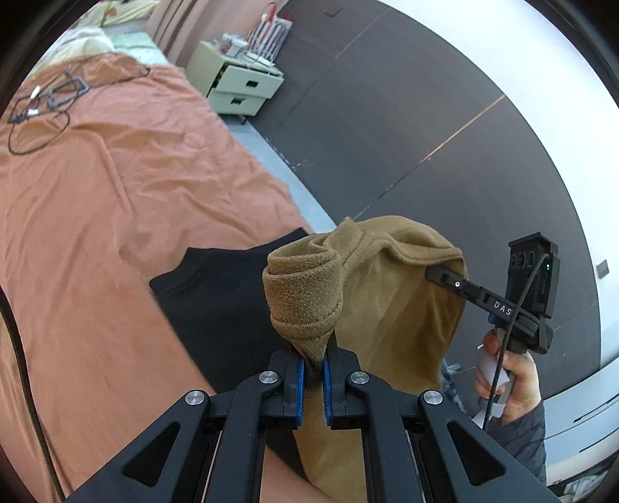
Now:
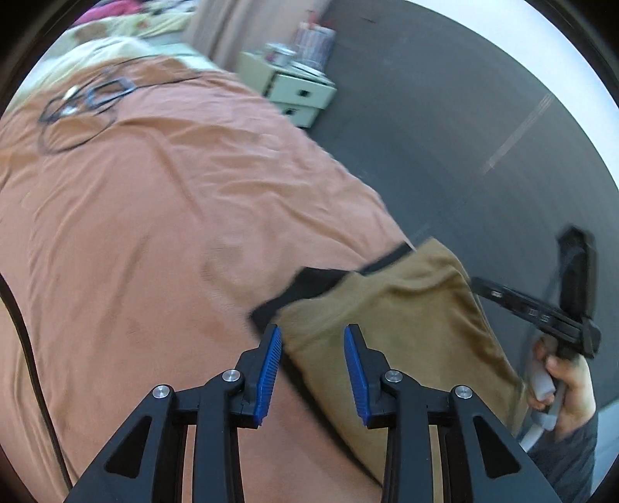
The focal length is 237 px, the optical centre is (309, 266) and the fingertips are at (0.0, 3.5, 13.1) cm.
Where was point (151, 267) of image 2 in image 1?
[88, 251]
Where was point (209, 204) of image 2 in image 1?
[133, 200]
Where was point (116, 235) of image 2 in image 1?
[66, 226]
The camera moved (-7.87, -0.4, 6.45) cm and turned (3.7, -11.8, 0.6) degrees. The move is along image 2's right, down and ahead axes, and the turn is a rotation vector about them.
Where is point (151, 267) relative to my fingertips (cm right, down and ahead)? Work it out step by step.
In image 1: (88, 251)
Lens distortion: too large to triangulate
Estimated depth ≈ 17.3 cm
Right of the camera ≈ -13.7 cm
Down from the camera ≈ 0.1 cm
Offset = (right, down, depth) − fingertips = (-13.7, 0.1, 17.3) − (0.0, 3.5, 13.1) = (-13.7, -3.4, 4.2) cm
Between the fingers? no
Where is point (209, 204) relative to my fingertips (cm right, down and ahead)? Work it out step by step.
In image 1: (133, 200)
Lens distortion: too large to triangulate
Estimated depth ≈ 23.2 cm
Right of the camera ≈ -10.8 cm
Down from the camera ≈ -6.7 cm
Offset = (right, down, depth) − fingertips = (-10.8, -6.7, 23.2) − (0.0, 3.5, 13.1) = (-10.8, -10.2, 10.1) cm
Between the fingers? no
